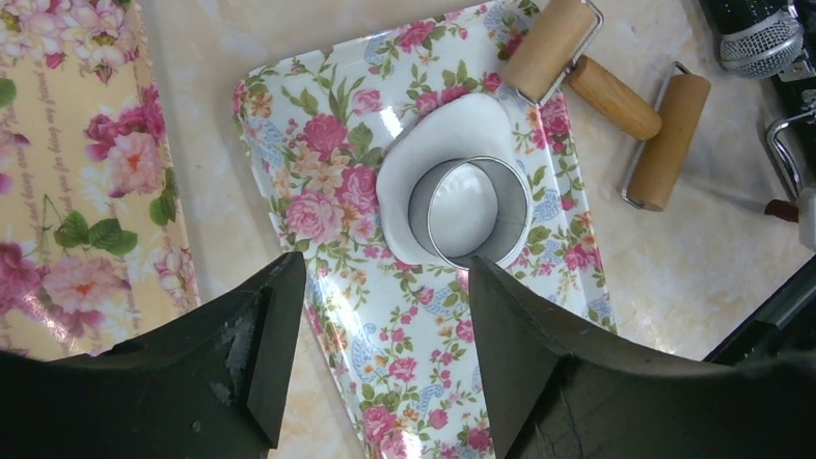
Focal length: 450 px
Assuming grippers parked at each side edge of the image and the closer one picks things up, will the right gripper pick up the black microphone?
yes
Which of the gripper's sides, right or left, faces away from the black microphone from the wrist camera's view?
left
